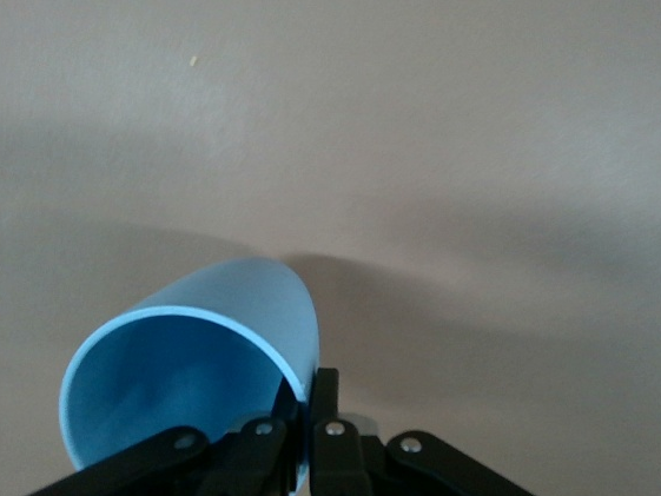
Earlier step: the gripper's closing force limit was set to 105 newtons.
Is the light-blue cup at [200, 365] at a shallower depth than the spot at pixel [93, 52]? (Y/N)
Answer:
Y
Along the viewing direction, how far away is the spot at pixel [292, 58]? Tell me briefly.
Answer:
24.6 centimeters or so.
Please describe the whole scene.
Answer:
A black gripper is at the bottom of the view, with its jaws at the rim of a light-blue cup. The cup is tilted so its open end faces the camera. Behind it is a plain, pale surface with soft shadows and one tiny light speck.
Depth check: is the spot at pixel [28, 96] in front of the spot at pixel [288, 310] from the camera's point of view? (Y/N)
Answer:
N
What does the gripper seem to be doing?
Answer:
Gripping a cup by its rim
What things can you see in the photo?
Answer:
A blue cup, a black gripper, a pale surface
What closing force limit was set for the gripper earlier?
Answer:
The closing force limit was set to 105 newtons.
